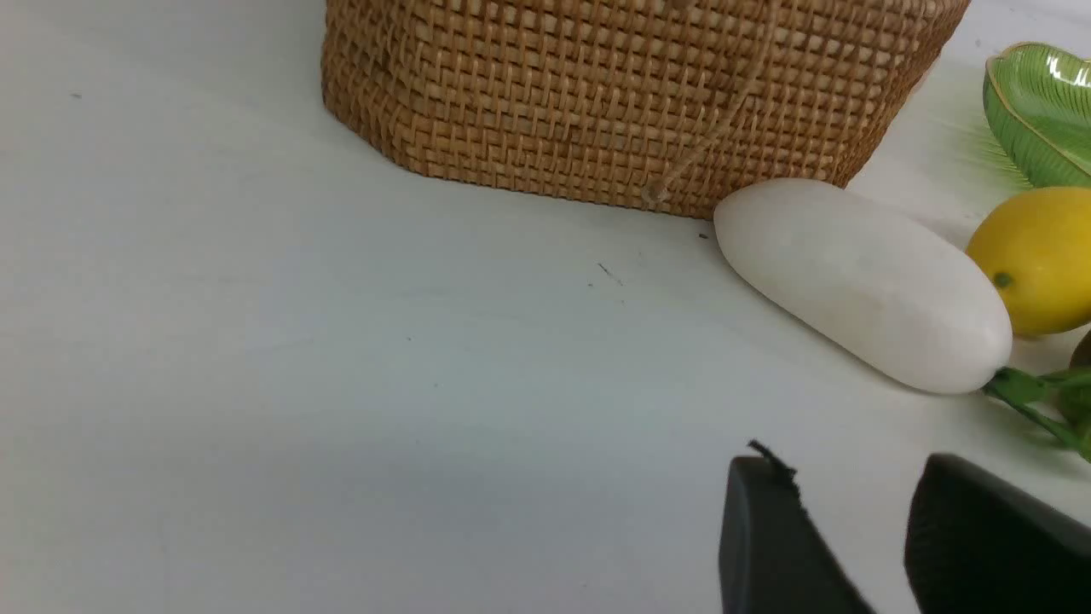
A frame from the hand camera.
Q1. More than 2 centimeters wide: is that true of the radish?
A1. Yes

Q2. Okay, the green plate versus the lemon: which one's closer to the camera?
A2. the lemon

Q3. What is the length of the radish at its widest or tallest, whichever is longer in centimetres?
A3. That's around 12 centimeters.

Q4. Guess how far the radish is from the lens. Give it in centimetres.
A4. The radish sits about 30 centimeters away.

